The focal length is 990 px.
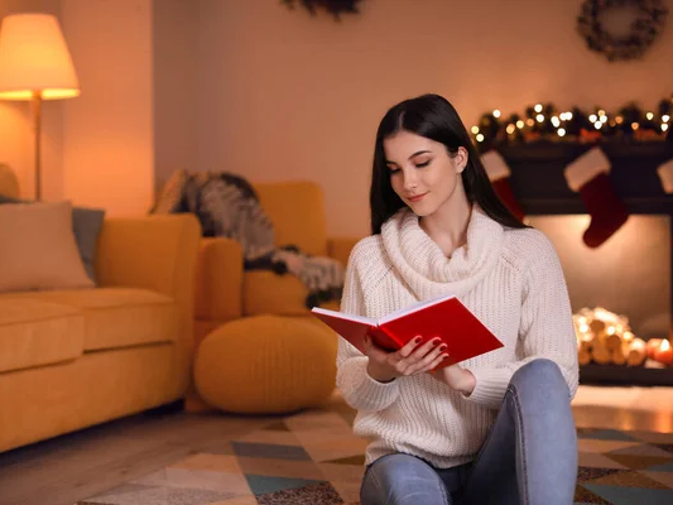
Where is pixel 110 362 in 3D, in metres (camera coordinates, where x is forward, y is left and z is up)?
(3.07, 0.70, -0.34)

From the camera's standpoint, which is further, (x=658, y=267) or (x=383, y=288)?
(x=658, y=267)

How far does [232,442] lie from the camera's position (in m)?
2.93

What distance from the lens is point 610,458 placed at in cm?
267

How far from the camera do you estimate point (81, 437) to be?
311cm

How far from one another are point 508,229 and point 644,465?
1.17 metres

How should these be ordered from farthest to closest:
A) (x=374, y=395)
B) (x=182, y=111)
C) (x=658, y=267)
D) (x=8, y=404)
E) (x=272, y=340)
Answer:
(x=182, y=111) > (x=658, y=267) > (x=272, y=340) > (x=8, y=404) > (x=374, y=395)

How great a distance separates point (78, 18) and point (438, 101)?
3.57 m

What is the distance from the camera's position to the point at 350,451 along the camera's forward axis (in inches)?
109

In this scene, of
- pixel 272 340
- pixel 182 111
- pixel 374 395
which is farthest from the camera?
pixel 182 111

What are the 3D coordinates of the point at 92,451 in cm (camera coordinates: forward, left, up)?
(287, 70, -57)

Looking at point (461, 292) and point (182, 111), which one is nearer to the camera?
point (461, 292)

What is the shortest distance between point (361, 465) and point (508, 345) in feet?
3.45

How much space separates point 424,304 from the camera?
1289 millimetres

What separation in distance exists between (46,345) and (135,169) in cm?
219

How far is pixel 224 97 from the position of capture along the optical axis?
5408mm

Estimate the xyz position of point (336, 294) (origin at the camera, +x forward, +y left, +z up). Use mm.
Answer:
(4043, 0, -172)

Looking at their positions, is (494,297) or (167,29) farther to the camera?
(167,29)

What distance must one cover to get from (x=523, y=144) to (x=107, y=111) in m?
1.99

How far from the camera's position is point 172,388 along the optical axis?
344cm

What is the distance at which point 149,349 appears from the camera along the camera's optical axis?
330 centimetres

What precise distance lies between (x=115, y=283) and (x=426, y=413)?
2.12 meters

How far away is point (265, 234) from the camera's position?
444cm
